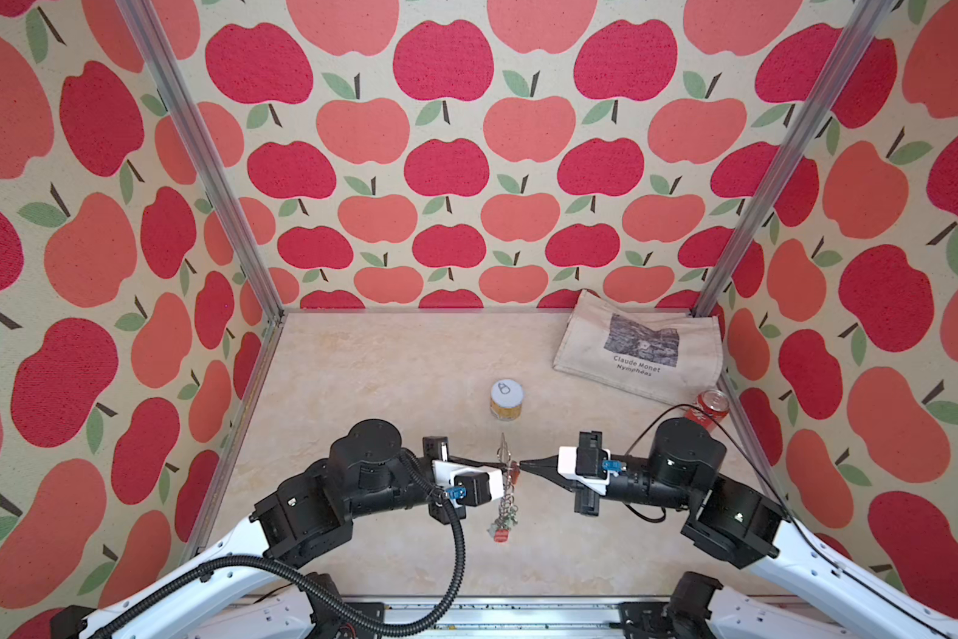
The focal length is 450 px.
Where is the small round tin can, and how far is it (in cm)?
(507, 396), 99.5 cm
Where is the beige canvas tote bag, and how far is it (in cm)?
(671, 357), 101.9 cm
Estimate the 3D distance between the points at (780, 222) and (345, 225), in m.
0.986
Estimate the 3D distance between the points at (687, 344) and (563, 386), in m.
0.305
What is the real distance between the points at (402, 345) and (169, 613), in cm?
80.3
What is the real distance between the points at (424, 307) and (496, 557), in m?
0.704
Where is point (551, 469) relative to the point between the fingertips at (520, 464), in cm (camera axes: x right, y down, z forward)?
3.4, -0.3, -3.2
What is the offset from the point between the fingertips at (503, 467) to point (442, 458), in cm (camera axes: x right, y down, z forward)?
-7.7, -2.7, -6.2
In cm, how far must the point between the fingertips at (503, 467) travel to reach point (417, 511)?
12.8
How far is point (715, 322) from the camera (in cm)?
111.1
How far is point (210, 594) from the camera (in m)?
0.428
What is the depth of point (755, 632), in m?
0.578
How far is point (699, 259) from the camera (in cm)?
114.7
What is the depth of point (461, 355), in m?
1.148
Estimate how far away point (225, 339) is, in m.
1.041
